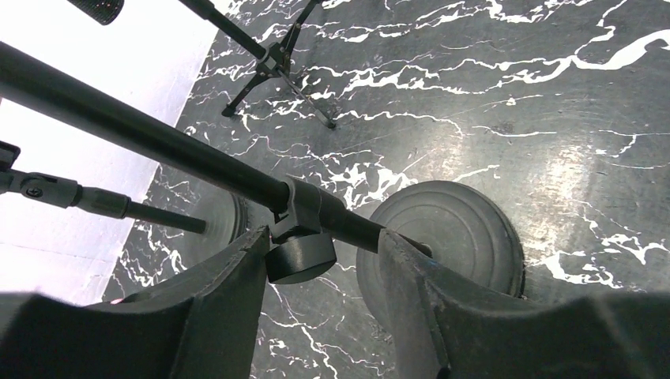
How much distance separates the camera from the spot at pixel column 577, row 208? Answer in m. Roughly is fine. Use a full sentence.
The spot at pixel column 577, row 208 is at a depth of 0.20 meters.
Guess how far the spot at pixel column 307, row 104 is from the lens. Answer in m. Roughly is fine. Use a full sentence.
In camera coordinates, the spot at pixel column 307, row 104 has a depth of 0.39 meters.
For this image, is the camera closer to the spot at pixel column 317, row 130 or not, when compared with the spot at pixel column 131, row 227?
Yes.
Tell me: the spot at pixel column 311, row 240 or the spot at pixel column 136, row 61, which is nearer the camera? Use a full sentence.
Of the spot at pixel column 311, row 240 and the spot at pixel column 136, row 61, the shallower in depth is the spot at pixel column 311, row 240.
